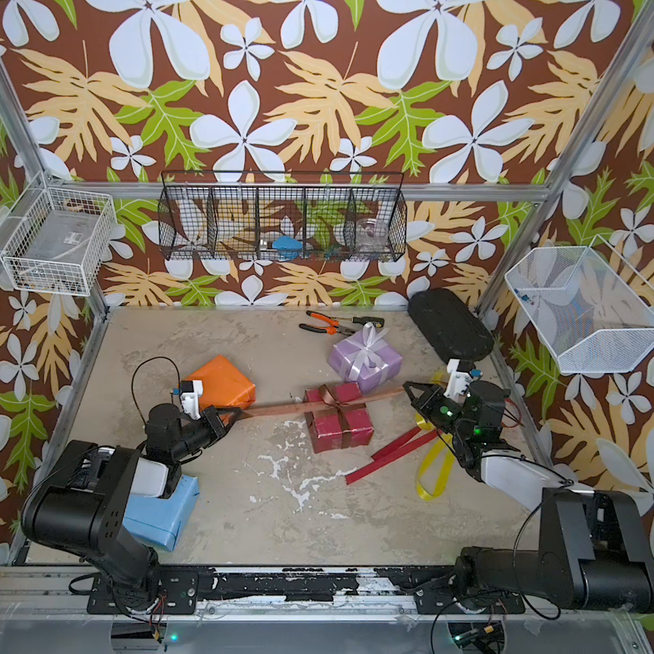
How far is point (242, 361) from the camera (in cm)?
111.8
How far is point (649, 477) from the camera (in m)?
0.706
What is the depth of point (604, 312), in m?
0.811
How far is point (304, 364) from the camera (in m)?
1.099
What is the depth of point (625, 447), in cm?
76.0
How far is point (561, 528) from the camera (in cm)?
44.5
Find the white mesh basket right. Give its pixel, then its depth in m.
(597, 315), 0.826 m
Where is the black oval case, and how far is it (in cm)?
(460, 336), 108.9 cm
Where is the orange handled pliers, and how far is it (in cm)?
(335, 328), 116.1 cm
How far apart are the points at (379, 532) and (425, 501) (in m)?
0.125
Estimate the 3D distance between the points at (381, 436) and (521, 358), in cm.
47.6
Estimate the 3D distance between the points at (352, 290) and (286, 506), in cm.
67.3
